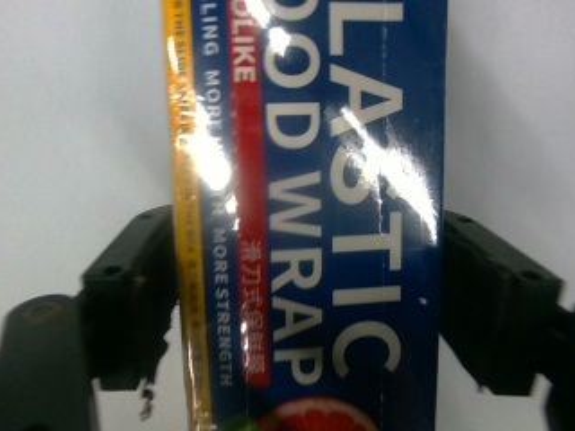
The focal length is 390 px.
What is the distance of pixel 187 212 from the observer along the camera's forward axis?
0.07 meters

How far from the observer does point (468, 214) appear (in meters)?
0.13

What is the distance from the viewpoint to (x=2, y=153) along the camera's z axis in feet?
0.38

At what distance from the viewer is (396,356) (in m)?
0.07

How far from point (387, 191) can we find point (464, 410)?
11.2 cm

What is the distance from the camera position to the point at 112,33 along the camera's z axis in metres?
0.11

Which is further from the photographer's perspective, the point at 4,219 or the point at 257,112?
the point at 4,219

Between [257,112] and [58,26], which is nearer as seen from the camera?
[257,112]

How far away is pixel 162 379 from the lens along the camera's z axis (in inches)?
4.81

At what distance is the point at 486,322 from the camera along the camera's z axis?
0.247 feet

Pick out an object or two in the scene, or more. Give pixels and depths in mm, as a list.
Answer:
- box [311,216]: 71 mm

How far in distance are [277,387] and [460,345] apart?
0.130ft

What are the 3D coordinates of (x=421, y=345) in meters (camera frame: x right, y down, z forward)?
(0.025, 0.025, 0.076)

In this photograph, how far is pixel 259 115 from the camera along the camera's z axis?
68 millimetres

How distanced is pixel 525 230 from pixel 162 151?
122 millimetres

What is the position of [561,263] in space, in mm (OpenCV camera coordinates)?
(93, 16, 139)

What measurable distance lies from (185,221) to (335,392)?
0.04 meters
